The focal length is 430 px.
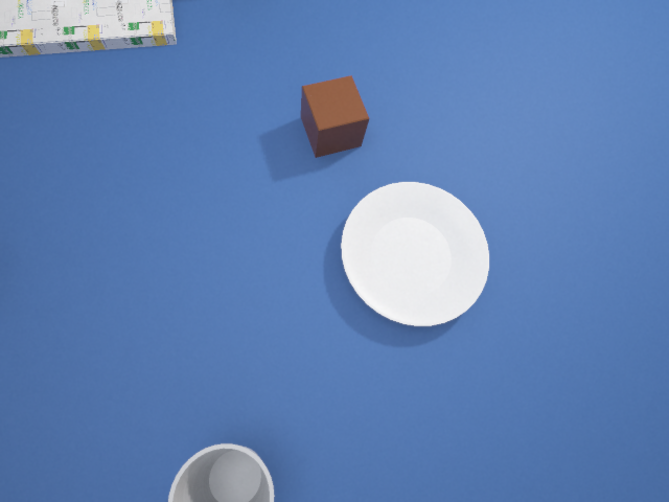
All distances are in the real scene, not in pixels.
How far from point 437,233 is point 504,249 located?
7.8 cm

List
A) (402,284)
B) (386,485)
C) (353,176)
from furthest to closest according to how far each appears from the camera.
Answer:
(353,176)
(402,284)
(386,485)

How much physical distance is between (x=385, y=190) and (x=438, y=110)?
144 millimetres

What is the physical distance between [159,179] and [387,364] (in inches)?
12.04

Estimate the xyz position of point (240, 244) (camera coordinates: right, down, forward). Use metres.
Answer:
(-0.097, -0.007, 0.447)

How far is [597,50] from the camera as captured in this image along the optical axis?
1.901 ft

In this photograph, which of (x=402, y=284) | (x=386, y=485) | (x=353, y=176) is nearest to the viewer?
(x=386, y=485)

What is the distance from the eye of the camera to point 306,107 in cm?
45.5

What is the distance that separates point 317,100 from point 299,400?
0.976ft

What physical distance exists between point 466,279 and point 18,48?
0.551 meters

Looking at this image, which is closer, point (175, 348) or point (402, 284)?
point (175, 348)

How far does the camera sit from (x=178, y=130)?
48.0cm

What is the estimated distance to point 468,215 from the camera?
18.11 inches

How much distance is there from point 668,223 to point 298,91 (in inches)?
18.22

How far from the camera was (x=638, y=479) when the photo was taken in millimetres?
415

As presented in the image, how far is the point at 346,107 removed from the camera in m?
0.445

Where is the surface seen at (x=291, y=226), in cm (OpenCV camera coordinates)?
(-4.6, -2.6, 45.8)

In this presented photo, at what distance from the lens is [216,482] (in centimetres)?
37.4

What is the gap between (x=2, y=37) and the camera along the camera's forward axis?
0.474m

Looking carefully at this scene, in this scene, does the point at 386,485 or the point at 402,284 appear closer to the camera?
the point at 386,485

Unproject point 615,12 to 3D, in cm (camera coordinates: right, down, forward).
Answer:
(39.4, -33.5, 60.5)

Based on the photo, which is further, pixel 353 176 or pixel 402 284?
pixel 353 176

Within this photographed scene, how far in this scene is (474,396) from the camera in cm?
42.3
